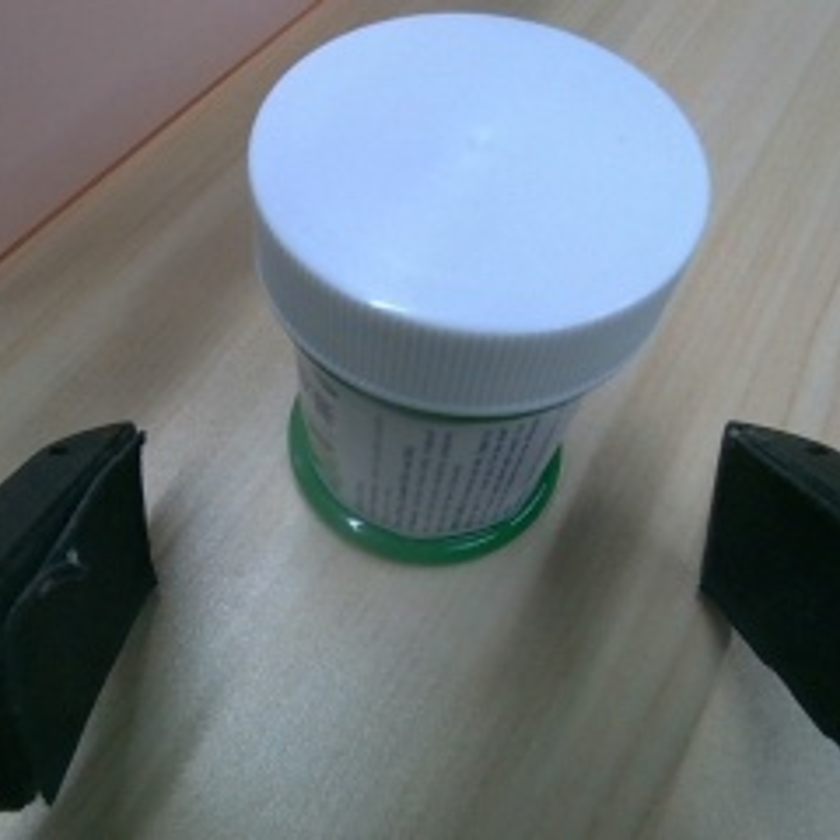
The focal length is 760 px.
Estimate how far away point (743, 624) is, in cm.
8.7
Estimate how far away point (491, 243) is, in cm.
6.1
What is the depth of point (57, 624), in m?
0.068
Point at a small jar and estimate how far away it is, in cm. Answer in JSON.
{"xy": [449, 316], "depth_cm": 5.7}
